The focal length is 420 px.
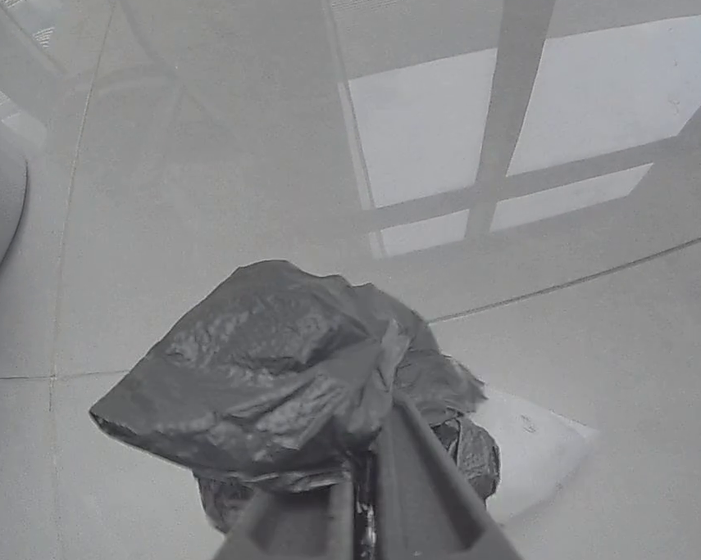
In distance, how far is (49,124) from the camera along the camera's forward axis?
0.315 metres

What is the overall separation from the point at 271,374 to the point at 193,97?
28.2cm

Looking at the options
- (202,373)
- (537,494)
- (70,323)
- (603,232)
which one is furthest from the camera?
(70,323)

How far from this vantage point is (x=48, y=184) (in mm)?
295

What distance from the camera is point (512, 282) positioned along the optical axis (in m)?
0.217

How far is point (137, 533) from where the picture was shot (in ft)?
0.698

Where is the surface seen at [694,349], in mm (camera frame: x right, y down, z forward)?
(178, 46, 188)

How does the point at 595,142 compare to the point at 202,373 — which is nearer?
the point at 202,373

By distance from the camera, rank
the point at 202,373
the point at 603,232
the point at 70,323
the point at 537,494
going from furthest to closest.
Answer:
the point at 70,323 > the point at 603,232 > the point at 537,494 > the point at 202,373

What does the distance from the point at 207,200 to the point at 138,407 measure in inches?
8.23

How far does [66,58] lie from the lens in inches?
13.42

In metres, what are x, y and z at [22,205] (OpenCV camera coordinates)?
(-0.264, -0.045, 0.287)

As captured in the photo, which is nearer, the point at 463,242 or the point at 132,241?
the point at 463,242

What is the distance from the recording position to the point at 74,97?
319 millimetres

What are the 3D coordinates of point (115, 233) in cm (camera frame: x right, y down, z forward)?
(-16.1, -2.5, 26.8)

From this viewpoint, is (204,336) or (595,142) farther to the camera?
(595,142)

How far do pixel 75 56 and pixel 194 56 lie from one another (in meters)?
0.158

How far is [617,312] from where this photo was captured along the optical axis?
0.663ft

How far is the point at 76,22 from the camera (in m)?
0.357

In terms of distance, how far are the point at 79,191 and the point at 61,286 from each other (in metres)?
0.075

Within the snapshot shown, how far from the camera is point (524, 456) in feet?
0.611

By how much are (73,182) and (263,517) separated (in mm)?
319

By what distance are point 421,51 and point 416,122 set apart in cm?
6.4
